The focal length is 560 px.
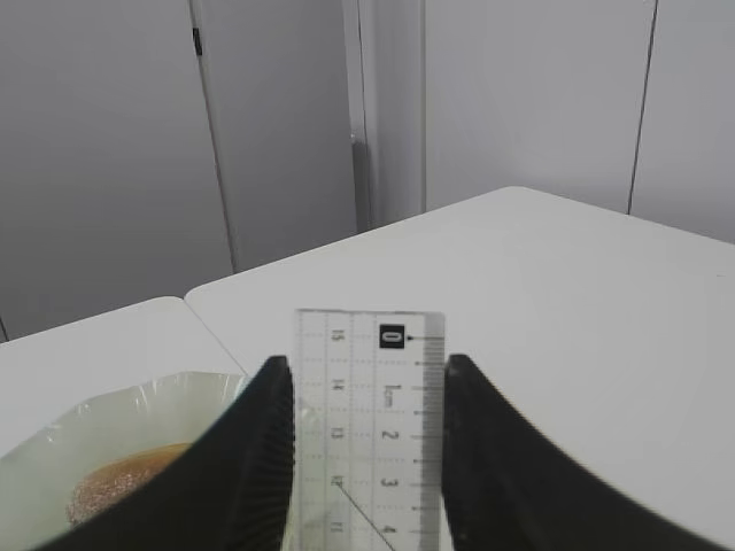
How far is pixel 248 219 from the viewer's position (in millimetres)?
1199

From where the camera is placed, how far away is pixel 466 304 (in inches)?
24.77

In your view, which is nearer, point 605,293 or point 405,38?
point 605,293

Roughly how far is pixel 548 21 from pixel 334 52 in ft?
1.610

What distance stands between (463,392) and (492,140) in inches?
38.99

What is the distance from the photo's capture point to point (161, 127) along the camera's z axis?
3.345 feet

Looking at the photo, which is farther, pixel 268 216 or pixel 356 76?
pixel 356 76

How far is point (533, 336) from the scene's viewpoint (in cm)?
56.4

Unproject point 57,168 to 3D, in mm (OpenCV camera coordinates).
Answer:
(-522, -143, 950)

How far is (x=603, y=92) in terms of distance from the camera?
0.842 m

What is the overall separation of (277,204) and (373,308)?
2.163ft

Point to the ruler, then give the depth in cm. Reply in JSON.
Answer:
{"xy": [370, 425], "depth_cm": 11.8}

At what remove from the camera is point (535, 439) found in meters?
0.085

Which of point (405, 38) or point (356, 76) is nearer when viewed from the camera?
point (405, 38)

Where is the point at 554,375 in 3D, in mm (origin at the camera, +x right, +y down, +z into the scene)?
(164, 109, 504)

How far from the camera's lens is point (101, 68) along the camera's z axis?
93.6 centimetres

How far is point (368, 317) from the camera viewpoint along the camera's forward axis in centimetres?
11.7
